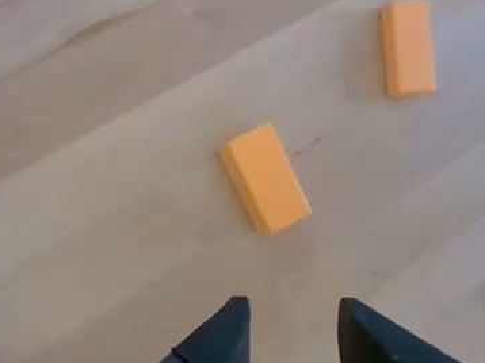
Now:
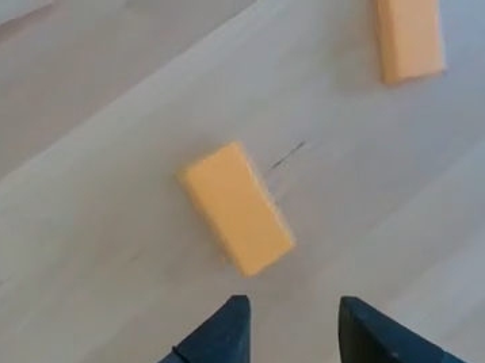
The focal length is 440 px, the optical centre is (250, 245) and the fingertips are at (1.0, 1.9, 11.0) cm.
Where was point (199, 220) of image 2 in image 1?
[232, 189]
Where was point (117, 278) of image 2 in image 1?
[160, 231]
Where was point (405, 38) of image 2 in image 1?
[405, 62]
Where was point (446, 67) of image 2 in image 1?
[436, 89]
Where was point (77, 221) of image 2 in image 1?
[134, 180]
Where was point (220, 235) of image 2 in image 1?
[250, 198]
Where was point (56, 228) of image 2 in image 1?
[116, 183]
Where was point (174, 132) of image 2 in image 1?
[219, 115]
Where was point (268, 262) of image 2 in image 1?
[290, 222]
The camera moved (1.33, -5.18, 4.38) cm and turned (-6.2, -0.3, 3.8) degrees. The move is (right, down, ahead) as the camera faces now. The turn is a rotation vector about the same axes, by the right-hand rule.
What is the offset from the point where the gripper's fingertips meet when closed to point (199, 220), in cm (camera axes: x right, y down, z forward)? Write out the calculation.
In image 1: (232, 189)
Lens distortion: small
Corrected for the turn = (232, 189) rotated by (6.2, 0.3, -3.8) degrees = (229, 141)
Parallax in y = 141 − 220 = -79 px
Pixels from centre = 141 − 245 = -104 px
Depth = (focal length × move down − pixels from centre × move ahead) / parallax = (440 × (-5.18) − (-104) × 4.38) / (-79) = (-2279.2 − (-455.52)) / (-79) = -1823.68 / (-79) = 23.1 cm
Right of the camera = (x − centre x) × depth / focal length = (199 − 250) × 23.1 / 440 = -2.7 cm
Down from the camera = (y − centre y) × depth / focal length = (220 − 245) × 23.1 / 440 = -1.3 cm
From the fingertips = (right, down, depth) − fingertips = (-2.7, -1.3, 23.1) − (1.0, 1.9, 11.0) = (-3.7, -3.2, 12.1) cm
Between the fingers? no
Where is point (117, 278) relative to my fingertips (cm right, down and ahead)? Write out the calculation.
In image 1: (160, 231)
Lens distortion: small
Corrected for the turn = (160, 231) rotated by (6.2, 0.3, -3.8) degrees = (159, 189)
Parallax in y = 189 − 278 = -89 px
Pixels from centre = 189 − 245 = -56 px
Depth = (focal length × move down − pixels from centre × move ahead) / parallax = (440 × (-5.18) − (-56) × 4.38) / (-89) = (-2279.2 − (-245.28)) / (-89) = -2033.92 / (-89) = 22.9 cm
Right of the camera = (x − centre x) × depth / focal length = (117 − 250) × 22.9 / 440 = -6.9 cm
Down from the camera = (y − centre y) × depth / focal length = (278 − 245) × 22.9 / 440 = 1.7 cm
From the fingertips = (right, down, depth) − fingertips = (-6.9, 1.7, 22.9) − (1.0, 1.9, 11.0) = (-7.9, -0.2, 11.9) cm
Between the fingers? no
